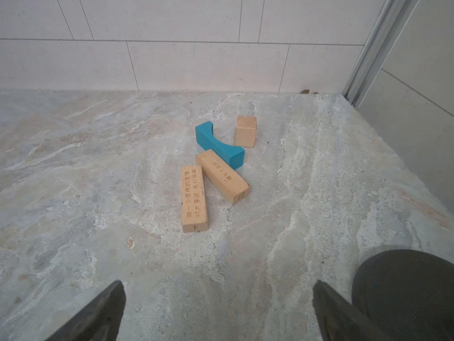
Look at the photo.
Find the gripper displacement, left-right and up-down in the camera view, that aligns it with the teal block.
right by 1.3 cm and up by 1.0 cm

Along the approach direction, how far must the gripper still advance to reach the teal block?
16.3 cm

